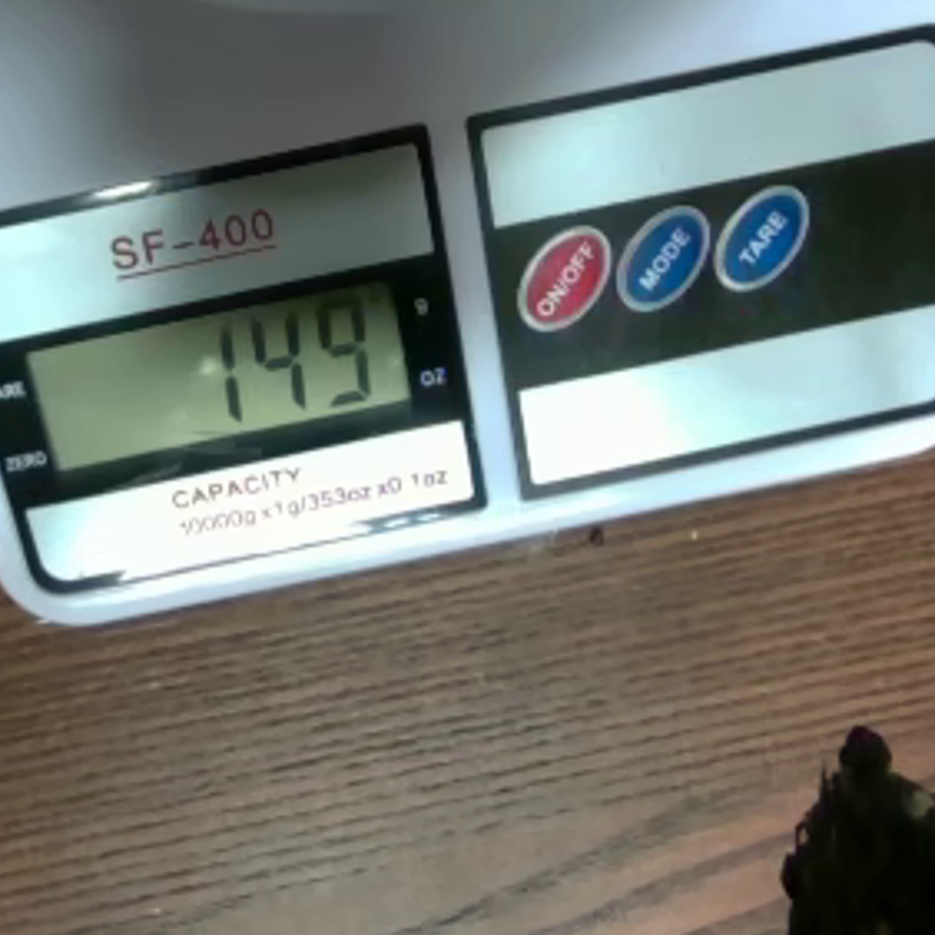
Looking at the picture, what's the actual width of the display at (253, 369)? I'd say 1.8 cm.
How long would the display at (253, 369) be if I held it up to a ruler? 5.1 cm.
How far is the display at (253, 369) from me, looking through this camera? The depth is 15.4 cm.
